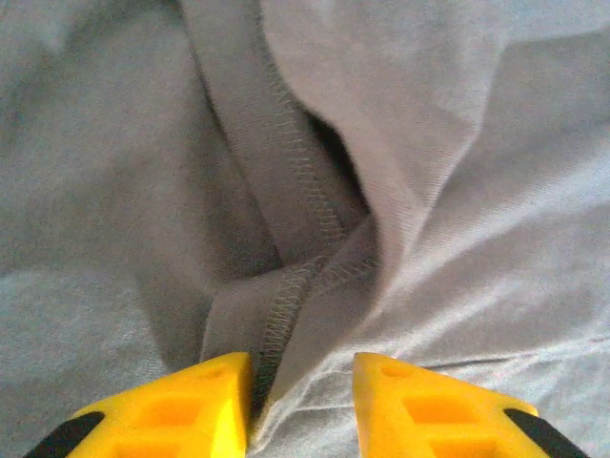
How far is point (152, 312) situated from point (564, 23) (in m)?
0.170

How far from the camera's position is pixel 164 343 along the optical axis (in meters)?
0.100

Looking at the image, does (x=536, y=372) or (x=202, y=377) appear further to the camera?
(x=536, y=372)

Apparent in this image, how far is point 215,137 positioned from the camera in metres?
0.098

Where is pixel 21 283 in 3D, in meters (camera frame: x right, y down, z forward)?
(-0.065, 0.012, 0.086)

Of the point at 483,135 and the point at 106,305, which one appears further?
the point at 483,135

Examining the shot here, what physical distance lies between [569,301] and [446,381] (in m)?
0.100

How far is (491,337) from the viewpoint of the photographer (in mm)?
129

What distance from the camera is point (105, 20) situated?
0.085 metres

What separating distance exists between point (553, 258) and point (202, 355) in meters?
0.129

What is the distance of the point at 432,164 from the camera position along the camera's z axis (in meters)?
0.112

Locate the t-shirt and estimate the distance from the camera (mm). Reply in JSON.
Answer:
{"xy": [477, 191], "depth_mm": 122}

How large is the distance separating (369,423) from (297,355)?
0.023m

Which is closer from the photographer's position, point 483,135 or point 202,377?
point 202,377

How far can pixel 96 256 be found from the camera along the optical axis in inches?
3.59

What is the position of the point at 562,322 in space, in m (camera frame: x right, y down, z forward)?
(0.098, 0.034, 0.138)

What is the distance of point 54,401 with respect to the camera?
0.302 feet

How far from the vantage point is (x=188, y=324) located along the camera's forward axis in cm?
10.1
